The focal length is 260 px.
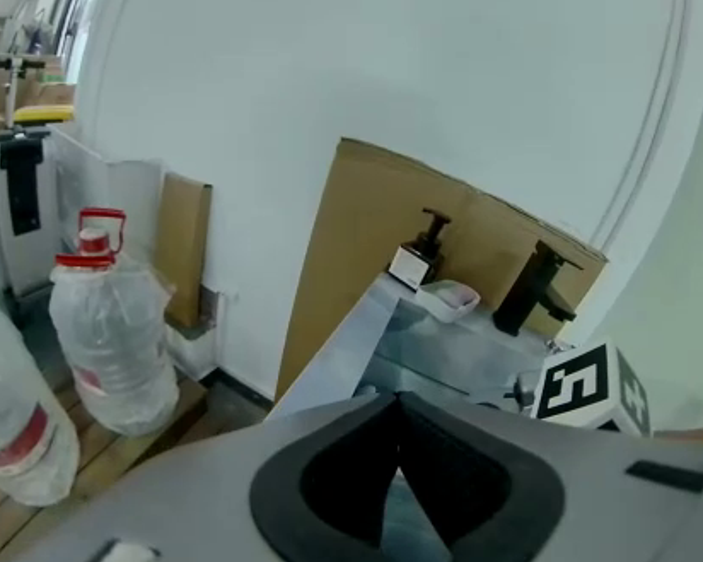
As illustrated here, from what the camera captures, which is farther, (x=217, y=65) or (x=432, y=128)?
(x=217, y=65)

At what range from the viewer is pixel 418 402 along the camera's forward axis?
9.6 centimetres

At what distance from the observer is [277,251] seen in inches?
26.41

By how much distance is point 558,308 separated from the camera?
0.266 metres

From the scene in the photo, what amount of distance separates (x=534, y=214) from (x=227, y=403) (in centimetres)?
109.9

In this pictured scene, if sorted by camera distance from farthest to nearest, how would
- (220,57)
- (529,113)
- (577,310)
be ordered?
(220,57), (577,310), (529,113)

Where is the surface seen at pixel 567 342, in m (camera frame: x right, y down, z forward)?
(0.481, 0.148, 0.456)

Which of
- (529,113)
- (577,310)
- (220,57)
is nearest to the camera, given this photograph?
(529,113)

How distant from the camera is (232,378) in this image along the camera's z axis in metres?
0.949

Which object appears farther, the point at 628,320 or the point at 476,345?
the point at 628,320

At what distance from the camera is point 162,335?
0.596m

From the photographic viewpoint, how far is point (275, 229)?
64.8cm

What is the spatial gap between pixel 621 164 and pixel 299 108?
70.3 centimetres

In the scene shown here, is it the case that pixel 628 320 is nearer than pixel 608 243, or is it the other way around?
pixel 608 243

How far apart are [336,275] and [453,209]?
30.0 cm

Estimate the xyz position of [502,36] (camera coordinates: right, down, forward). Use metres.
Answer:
(0.271, -0.469, 0.318)

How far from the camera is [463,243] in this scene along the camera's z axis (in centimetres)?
47.1

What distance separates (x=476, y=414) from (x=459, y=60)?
57.3 centimetres

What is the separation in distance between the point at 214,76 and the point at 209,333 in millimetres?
793

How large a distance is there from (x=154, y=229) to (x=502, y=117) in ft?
3.313

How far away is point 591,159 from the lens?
0.341 meters

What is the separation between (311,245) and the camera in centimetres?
60.6

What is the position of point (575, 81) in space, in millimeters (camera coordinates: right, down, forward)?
(415, -384, 297)
